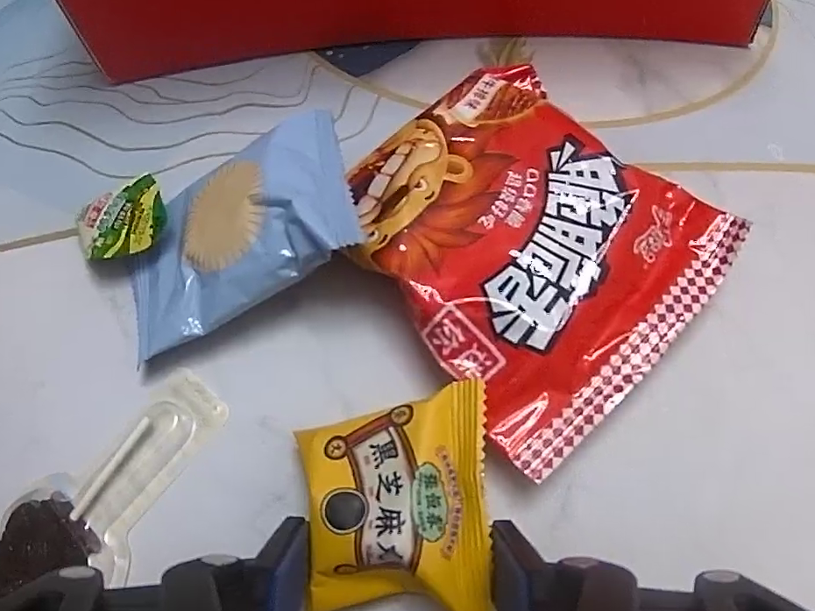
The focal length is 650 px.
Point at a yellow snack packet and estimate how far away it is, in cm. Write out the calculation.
Position in the image: (393, 504)
Opposite edges: (309, 506), (486, 498)
Size in the image = √((486 − 309)² + (506 − 498)²) = 177 px
True size ≈ 4.0 cm
Distance = focal length × true size / size in the image = 650 × 4.0 / 177 = 14.7 cm
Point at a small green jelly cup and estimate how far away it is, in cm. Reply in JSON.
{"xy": [124, 220], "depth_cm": 20.0}
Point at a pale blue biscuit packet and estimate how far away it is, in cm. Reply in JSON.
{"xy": [241, 231], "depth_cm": 18.0}
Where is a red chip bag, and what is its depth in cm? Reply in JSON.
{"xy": [546, 250], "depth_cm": 17.5}
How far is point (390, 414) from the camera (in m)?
0.15
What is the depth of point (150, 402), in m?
0.20
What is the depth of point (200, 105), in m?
0.24
